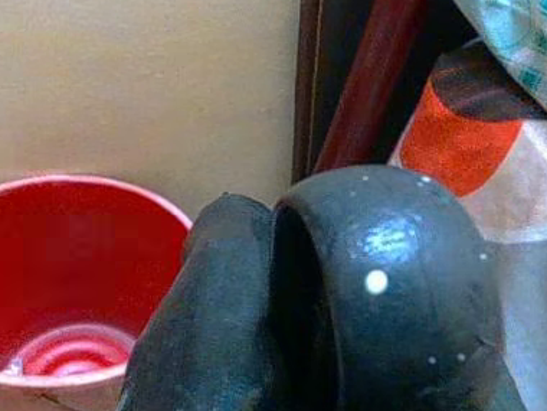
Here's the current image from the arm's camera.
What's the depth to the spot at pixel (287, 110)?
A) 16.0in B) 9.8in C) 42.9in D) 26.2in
D) 26.2in
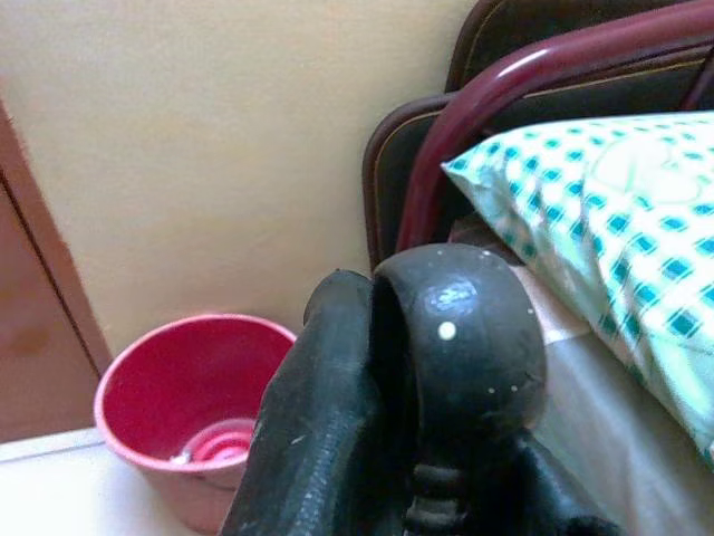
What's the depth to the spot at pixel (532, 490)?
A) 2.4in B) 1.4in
A) 2.4in
